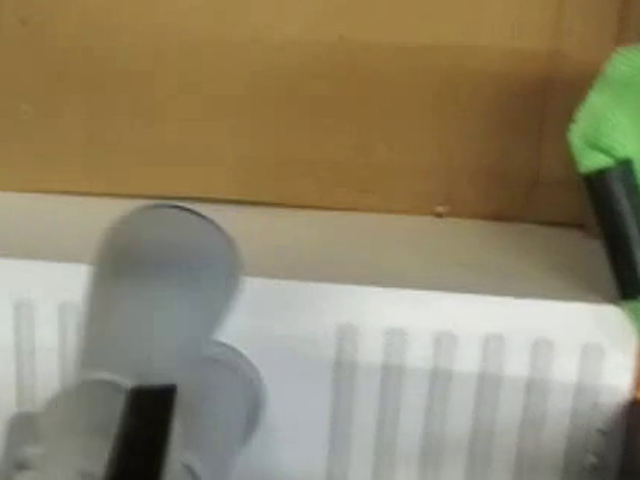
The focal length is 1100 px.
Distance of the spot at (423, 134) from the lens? 0.491 m
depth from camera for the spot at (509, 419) 0.423 m
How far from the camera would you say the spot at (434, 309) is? 0.414 m
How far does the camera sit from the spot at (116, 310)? 0.388 m
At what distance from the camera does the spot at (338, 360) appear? 0.426 m
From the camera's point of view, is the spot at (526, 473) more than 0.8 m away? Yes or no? no
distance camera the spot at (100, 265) 0.408 m
